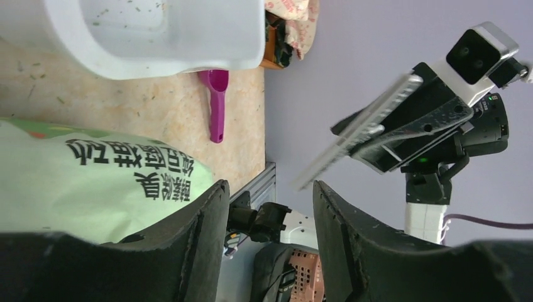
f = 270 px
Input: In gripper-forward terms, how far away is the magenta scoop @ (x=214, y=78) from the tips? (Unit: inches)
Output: Along the tool axis, the magenta scoop @ (x=214, y=78) sits beyond the tool tip by 14.0 in.
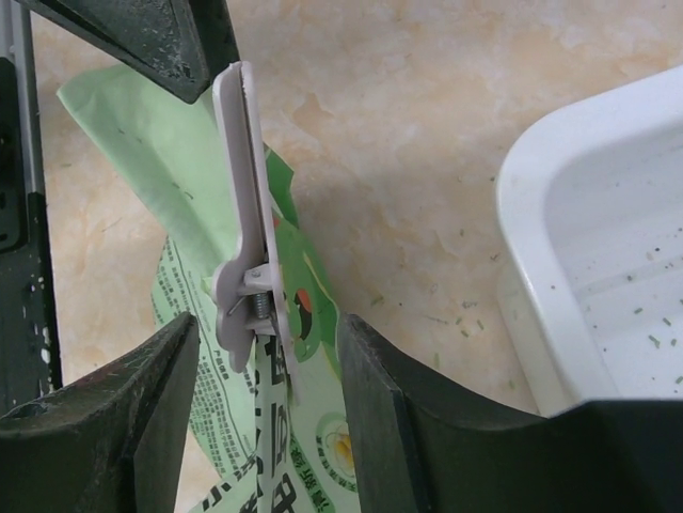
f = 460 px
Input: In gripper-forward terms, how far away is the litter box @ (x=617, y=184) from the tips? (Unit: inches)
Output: Along the tool axis, the litter box @ (x=617, y=184) sits beyond the tool tip by 3.6 in.
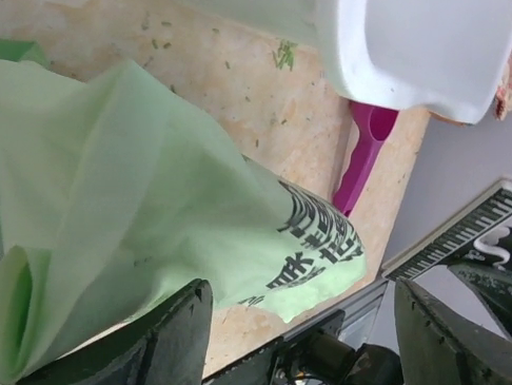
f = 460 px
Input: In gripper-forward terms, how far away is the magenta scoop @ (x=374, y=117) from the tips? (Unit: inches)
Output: Along the tool axis, the magenta scoop @ (x=374, y=117) sits beyond the tool tip by 13.2 in.
